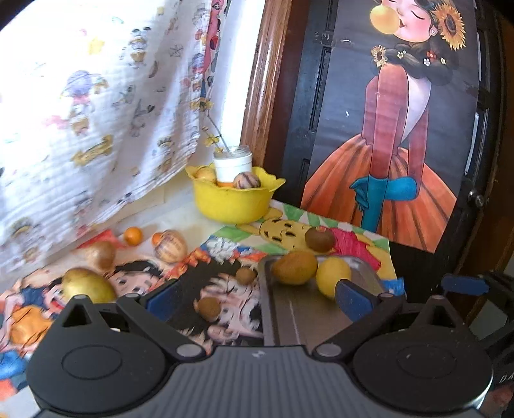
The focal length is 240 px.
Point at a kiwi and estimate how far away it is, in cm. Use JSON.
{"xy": [320, 241], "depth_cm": 46.2}
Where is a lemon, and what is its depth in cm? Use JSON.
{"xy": [334, 269], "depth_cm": 32.8}
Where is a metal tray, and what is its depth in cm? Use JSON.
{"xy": [297, 314], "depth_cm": 30.5}
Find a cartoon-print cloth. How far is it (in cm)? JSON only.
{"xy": [100, 87], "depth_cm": 22.1}
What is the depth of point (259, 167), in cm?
62.0
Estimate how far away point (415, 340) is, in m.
0.055
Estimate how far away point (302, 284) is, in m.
0.350
